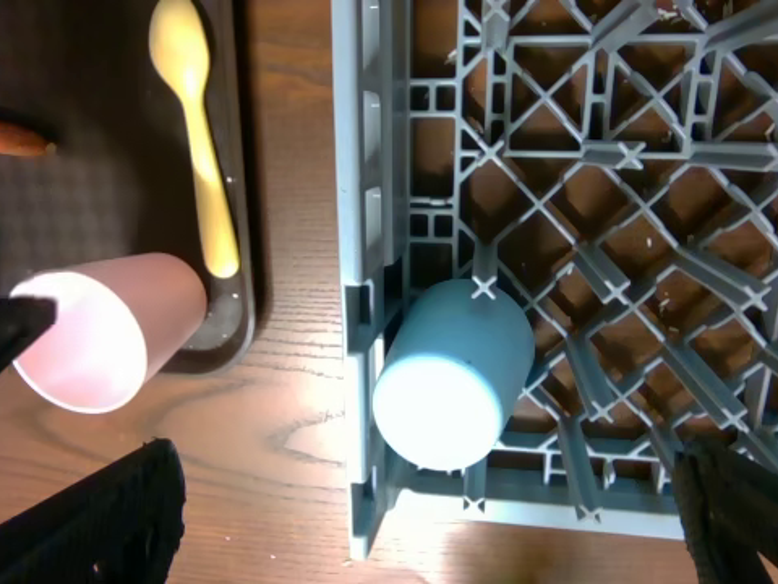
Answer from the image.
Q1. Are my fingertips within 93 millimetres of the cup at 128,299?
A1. Nope

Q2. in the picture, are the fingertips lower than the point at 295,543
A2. Nope.

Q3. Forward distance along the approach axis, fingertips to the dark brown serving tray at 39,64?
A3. Along the tool axis, the dark brown serving tray at 39,64 sits beyond the tool tip by 10.4 inches.

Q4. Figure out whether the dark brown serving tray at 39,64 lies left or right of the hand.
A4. Compared with the jaws, the dark brown serving tray at 39,64 is off to the left.

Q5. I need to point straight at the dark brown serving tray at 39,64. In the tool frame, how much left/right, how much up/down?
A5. To line the gripper up with the dark brown serving tray at 39,64 in its own frame, it should move 8.9 inches left and 2.5 inches up.

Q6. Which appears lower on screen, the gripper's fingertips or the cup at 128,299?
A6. The gripper's fingertips are lower in the shot.

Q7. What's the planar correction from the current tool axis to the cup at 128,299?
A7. In the gripper's own frame, pointing the fingers straight at the cup at 128,299 calls for a shift of 5.6 inches left and 1.5 inches down.

